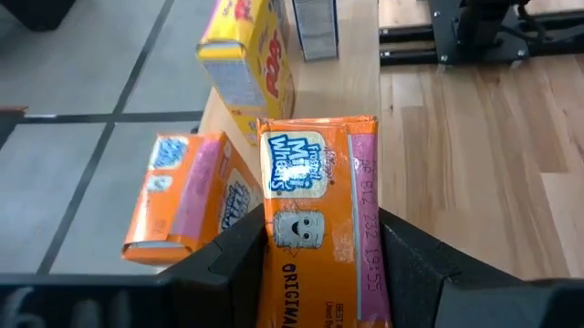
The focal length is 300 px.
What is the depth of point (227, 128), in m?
0.321
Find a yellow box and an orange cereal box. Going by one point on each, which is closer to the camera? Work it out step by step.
Yellow box: at (242, 57), depth ≈ 19.6 cm
Orange cereal box: at (323, 283), depth ≈ 8.1 cm
Depths: 8.1 < 19.6
Closer to the camera: orange cereal box
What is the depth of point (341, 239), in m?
0.082
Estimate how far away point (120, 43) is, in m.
2.260
